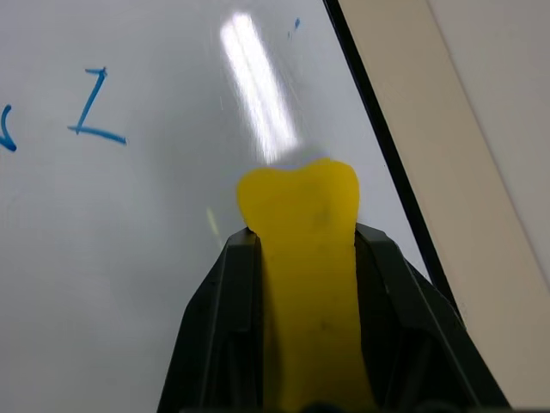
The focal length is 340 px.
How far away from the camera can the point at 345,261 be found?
84 millimetres

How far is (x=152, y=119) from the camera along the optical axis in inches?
4.80

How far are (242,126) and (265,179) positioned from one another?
3.9cm

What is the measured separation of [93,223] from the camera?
12.0cm

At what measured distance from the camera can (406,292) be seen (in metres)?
0.07

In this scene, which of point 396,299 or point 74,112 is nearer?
point 396,299

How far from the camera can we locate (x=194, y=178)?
120mm

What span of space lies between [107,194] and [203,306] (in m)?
0.07

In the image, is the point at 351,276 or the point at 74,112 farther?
the point at 74,112

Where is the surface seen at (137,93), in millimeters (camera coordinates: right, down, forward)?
(-49, -41, 122)

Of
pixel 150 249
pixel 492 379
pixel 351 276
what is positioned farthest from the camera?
pixel 150 249

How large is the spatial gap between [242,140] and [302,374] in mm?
77

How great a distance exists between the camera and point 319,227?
8.6 centimetres

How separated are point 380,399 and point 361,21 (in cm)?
12.4

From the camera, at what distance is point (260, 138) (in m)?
0.12

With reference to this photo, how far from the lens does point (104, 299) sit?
11.9cm

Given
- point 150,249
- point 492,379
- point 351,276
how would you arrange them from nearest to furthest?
point 492,379 < point 351,276 < point 150,249

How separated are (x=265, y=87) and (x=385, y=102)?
45 millimetres

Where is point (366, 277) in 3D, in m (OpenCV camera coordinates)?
(0.022, 0.016, 0.077)

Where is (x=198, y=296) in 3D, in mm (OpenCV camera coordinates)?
(-15, 18, 69)

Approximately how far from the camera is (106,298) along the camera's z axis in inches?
4.68

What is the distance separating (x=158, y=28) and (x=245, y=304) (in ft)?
0.36

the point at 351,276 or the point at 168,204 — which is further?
the point at 168,204
